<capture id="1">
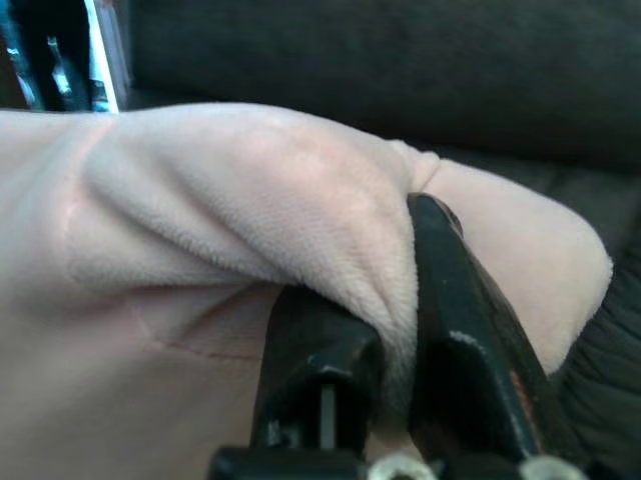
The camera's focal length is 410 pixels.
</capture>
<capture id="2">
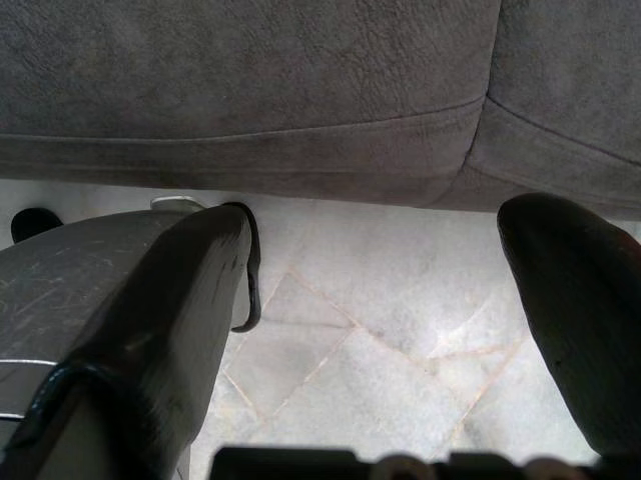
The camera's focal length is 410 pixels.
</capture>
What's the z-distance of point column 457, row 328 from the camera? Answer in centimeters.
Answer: 64.6 centimeters
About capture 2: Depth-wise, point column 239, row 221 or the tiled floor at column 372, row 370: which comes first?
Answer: Point column 239, row 221
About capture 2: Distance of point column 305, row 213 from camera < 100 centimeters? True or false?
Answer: True
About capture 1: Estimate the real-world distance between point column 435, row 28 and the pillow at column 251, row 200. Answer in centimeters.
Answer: 41.4 centimeters
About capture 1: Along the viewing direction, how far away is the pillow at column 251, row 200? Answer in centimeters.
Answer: 6.0 centimeters
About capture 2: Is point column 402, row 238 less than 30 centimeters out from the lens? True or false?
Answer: False
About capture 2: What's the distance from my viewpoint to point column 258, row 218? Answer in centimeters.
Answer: 60.6 centimeters
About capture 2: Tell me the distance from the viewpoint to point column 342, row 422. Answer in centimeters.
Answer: 63.9 centimeters
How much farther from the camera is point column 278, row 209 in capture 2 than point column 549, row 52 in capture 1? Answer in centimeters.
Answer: 22.6 centimeters
